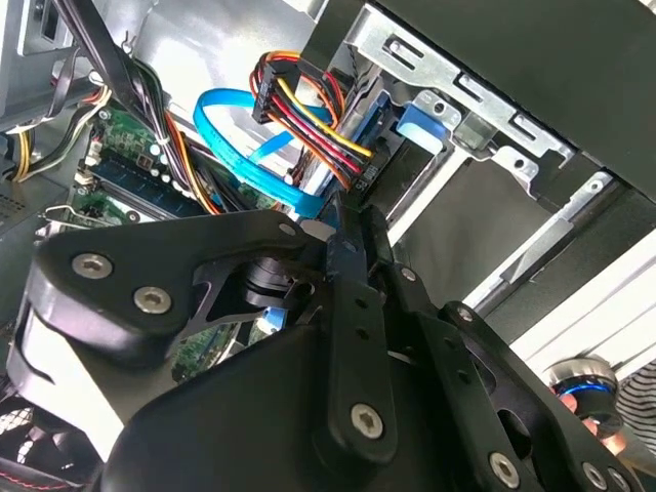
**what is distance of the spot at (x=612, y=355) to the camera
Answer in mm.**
Roughly 394 mm

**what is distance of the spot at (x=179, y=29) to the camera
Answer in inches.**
Roughly 10.9 in

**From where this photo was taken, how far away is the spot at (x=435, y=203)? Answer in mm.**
Roughly 308 mm

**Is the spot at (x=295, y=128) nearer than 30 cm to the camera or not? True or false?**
True

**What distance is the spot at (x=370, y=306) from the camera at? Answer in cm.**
Roughly 9.4 cm

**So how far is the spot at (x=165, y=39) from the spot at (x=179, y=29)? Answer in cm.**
Roughly 1.3 cm

